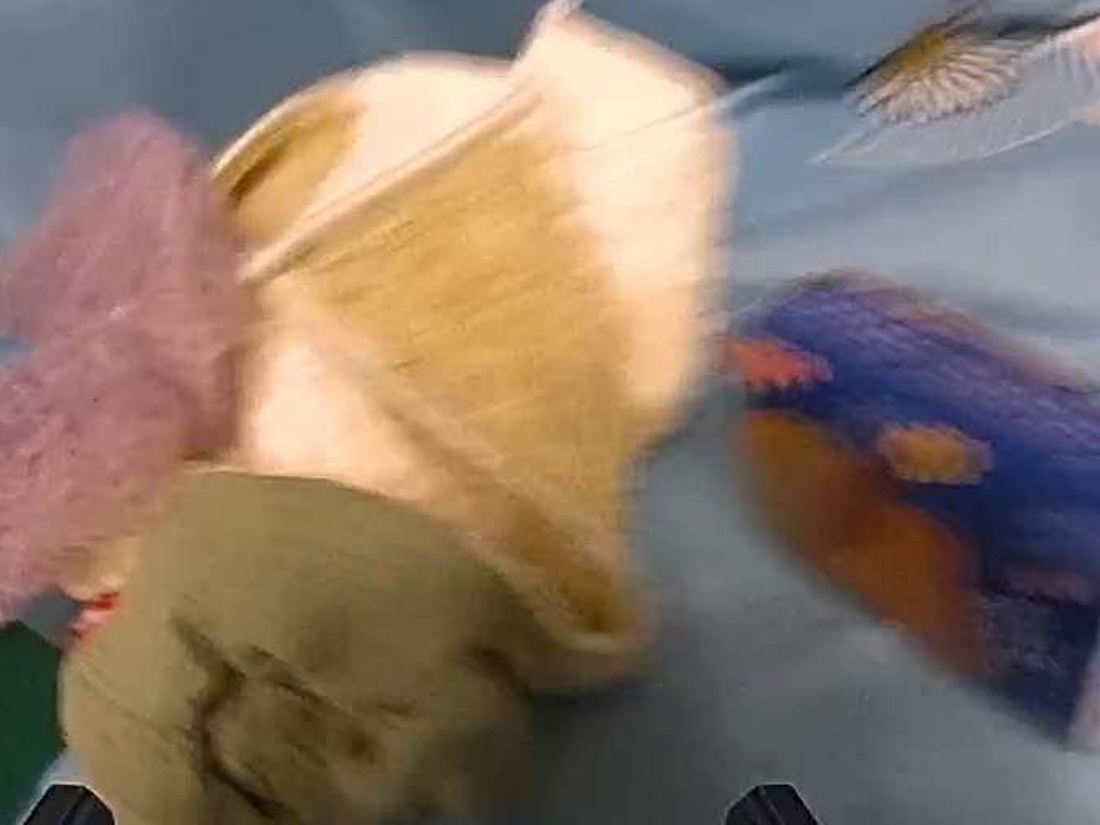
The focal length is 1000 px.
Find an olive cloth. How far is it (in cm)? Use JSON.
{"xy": [299, 707], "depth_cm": 15.8}
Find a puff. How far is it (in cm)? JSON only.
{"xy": [73, 385], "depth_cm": 17.4}
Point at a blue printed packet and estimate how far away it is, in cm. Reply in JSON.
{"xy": [979, 496], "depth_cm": 11.2}
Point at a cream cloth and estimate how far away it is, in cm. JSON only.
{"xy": [495, 301], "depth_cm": 17.5}
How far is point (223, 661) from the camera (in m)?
0.156
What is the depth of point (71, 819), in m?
0.101
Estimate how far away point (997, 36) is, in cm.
22.1
